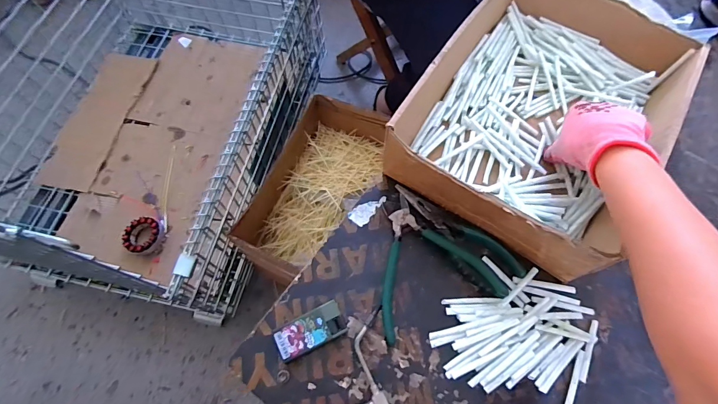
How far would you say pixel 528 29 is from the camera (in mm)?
498

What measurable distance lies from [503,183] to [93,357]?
103.9 cm

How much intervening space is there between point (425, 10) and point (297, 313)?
69.8 cm

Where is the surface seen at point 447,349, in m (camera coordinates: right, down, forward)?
(0.087, 0.145, 0.361)

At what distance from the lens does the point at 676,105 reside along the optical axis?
396 mm

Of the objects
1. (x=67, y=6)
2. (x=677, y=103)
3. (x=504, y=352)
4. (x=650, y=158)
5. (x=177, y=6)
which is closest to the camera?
(x=650, y=158)

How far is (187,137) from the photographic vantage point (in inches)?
39.04

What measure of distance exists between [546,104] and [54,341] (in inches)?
47.08

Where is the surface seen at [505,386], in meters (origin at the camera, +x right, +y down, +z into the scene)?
(0.139, 0.175, 0.348)

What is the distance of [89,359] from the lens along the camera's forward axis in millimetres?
907

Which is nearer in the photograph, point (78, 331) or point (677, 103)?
point (677, 103)

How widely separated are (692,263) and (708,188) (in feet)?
0.98

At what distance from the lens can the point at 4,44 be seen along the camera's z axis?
2.908 ft

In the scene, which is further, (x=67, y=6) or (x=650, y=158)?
(x=67, y=6)

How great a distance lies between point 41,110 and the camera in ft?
3.20

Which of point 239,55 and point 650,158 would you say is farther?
point 239,55

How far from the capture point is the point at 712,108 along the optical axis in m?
0.48

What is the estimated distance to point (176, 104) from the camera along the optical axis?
1030 millimetres

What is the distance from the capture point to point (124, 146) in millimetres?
999

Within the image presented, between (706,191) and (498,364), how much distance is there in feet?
1.11

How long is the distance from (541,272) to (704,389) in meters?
0.19

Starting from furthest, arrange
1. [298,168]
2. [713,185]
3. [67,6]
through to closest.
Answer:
1. [67,6]
2. [298,168]
3. [713,185]

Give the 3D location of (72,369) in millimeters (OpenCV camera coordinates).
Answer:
(-694, 406, 902)
